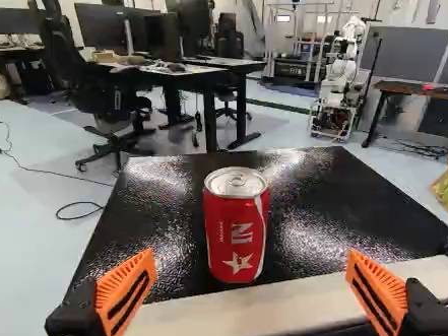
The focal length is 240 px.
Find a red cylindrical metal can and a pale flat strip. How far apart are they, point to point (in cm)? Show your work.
Red cylindrical metal can: at (236, 236), depth: about 21.1 cm
Pale flat strip: at (219, 319), depth: about 21.3 cm
Difference across the image: about 7.5 cm
Depth difference = 21.3 - 21.1 = 0.2 cm
Distance = sqrt(difference across the image^2 + depth difference^2) = sqrt(7.5^2 + 0.2^2) = 7.5 cm
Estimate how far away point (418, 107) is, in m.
2.77
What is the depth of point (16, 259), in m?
1.22
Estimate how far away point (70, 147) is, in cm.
241.7
